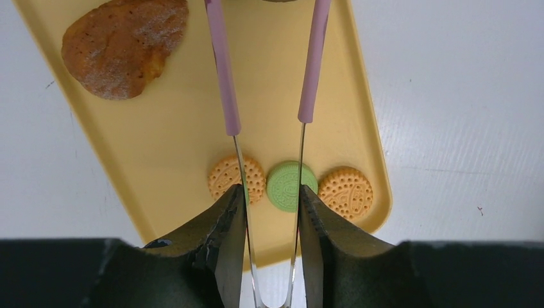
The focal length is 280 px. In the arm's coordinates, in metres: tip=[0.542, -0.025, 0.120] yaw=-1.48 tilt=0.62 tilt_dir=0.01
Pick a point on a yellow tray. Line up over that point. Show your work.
Yellow tray: at (159, 140)
Spot straight below the gripper: (268, 150)
Error right in the image ≈ -0.093 m
Error up in the image ≈ 0.009 m
Image right, in the arm's axes = (cos(yaw), sin(yaw)) = (cos(-1.48), sin(-1.48)) = (0.091, -0.996)
Image up, in the arm's axes = (-sin(yaw), cos(yaw)) = (0.996, 0.091)
Move = error right × image right + error up × image up = -0.093 × (0.091, -0.996) + 0.009 × (0.996, 0.091) = (0.001, 0.093) m
Target = tip + move = (0.542, -0.025) + (0.001, 0.093) = (0.543, 0.068) m
Length of the move = √(0.001² + 0.093²) = 0.093 m
Lined up already (within 0.02 m)? 0.093 ≥ 0.02, so no
